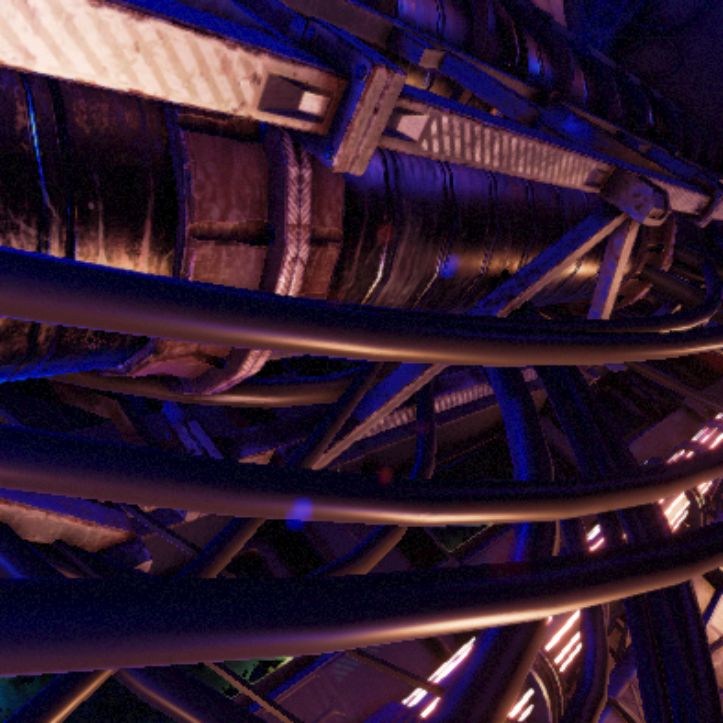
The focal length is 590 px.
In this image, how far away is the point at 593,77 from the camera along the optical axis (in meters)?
8.55

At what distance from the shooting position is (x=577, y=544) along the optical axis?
305 cm

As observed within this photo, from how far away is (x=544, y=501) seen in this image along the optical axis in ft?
6.02

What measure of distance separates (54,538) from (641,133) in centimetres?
1027

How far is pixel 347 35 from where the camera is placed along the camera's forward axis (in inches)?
77.5

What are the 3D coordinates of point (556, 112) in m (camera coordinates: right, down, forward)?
(2.13, -2.68, 6.31)

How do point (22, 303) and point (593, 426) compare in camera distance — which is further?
point (593, 426)

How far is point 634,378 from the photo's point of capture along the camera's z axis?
14047mm

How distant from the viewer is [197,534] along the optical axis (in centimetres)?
554

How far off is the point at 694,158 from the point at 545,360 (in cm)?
1255

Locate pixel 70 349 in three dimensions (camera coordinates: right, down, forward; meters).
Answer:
(-1.01, -0.04, 2.10)

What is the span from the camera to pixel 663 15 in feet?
49.4

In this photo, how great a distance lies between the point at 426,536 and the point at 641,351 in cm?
476

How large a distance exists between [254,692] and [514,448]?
1703 mm

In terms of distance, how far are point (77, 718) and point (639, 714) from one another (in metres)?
5.37

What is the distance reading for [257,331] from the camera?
1369 mm

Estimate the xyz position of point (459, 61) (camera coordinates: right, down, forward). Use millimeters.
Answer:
(734, -2205, 4336)

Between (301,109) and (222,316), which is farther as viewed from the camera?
(301,109)

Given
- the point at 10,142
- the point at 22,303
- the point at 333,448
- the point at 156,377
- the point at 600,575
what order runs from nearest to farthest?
the point at 22,303
the point at 600,575
the point at 10,142
the point at 156,377
the point at 333,448

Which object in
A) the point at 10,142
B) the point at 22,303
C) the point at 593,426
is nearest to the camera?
the point at 22,303

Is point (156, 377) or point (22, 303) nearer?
point (22, 303)

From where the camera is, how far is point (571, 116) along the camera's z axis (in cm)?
605

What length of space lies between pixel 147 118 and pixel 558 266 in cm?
246
